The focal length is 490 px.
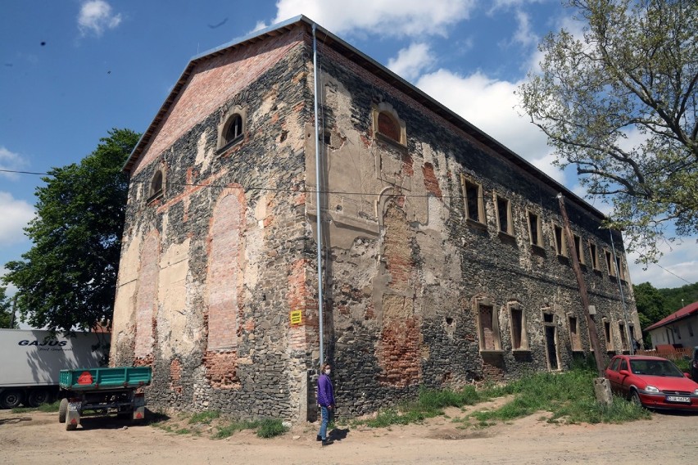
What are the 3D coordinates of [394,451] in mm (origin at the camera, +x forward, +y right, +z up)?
(7680, 719, -3466)

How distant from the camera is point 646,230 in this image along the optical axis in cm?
1436

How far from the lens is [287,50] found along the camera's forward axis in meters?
11.8

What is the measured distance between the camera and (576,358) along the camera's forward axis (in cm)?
1859

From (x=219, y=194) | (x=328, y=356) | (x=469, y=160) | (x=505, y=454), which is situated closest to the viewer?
(x=505, y=454)

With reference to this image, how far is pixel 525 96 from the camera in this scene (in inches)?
671

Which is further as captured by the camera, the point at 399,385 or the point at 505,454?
the point at 399,385

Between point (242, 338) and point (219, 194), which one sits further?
point (219, 194)

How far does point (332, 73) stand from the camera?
38.9ft

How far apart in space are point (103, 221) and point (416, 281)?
1558cm

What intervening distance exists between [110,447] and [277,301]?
403 centimetres

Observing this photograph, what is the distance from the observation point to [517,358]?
15516 millimetres

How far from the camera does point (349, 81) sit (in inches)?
483

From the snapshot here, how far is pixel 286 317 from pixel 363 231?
2.76 metres

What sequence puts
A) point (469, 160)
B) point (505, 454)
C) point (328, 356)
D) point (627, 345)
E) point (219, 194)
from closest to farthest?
1. point (505, 454)
2. point (328, 356)
3. point (219, 194)
4. point (469, 160)
5. point (627, 345)

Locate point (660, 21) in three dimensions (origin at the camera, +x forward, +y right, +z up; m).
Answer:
(14.37, 9.22, 6.24)

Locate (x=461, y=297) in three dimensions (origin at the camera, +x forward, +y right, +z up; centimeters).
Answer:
(1393, 323, -187)

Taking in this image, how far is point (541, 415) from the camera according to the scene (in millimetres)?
10297

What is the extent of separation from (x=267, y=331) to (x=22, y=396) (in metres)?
15.0

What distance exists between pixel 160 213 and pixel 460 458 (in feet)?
40.7

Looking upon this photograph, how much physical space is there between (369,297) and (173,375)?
625 centimetres

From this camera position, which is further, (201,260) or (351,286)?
(201,260)

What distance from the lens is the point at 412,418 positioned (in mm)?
10211
